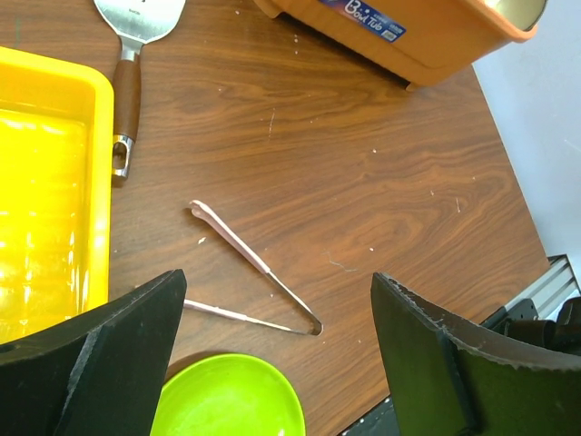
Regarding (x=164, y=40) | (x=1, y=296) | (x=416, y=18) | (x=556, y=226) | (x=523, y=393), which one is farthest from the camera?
(x=556, y=226)

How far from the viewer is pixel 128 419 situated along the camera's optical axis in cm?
9.6

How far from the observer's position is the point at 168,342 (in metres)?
0.127

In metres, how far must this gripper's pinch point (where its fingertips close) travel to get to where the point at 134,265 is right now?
0.195

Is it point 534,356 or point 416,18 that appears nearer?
point 534,356

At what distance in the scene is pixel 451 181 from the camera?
567 mm

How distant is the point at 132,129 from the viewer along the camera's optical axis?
0.303 m

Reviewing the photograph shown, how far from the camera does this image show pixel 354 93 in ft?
1.623

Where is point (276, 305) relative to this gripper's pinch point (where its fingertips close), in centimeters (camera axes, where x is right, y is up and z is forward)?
(-1.2, -6.0, 20.6)

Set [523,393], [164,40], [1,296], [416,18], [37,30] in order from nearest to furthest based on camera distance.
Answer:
1. [523,393]
2. [1,296]
3. [37,30]
4. [164,40]
5. [416,18]

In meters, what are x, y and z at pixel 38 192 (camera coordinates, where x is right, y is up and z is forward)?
(-0.199, 0.022, 0.270)

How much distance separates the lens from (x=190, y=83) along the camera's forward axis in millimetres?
364

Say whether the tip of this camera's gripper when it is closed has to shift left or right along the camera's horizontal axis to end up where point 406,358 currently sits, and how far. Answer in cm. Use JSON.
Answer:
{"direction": "right", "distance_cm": 4.0}

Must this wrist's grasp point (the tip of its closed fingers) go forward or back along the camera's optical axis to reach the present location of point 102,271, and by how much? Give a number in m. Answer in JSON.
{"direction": "forward", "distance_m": 0.079}

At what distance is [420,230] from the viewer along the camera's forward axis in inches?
19.62

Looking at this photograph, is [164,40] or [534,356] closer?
[534,356]

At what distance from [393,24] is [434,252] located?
303 millimetres

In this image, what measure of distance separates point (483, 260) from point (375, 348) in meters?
0.274

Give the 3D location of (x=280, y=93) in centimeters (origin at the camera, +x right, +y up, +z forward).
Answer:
(-1.8, 15.4, 42.5)

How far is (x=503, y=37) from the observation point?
427mm

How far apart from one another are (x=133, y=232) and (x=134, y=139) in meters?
0.082

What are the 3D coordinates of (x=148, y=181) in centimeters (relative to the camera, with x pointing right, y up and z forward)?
(-13.3, 3.6, 31.8)

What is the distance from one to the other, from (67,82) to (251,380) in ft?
0.911

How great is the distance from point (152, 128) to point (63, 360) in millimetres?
301

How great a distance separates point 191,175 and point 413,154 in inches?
13.43

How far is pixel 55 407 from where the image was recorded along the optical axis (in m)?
0.067

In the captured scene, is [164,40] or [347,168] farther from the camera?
[347,168]
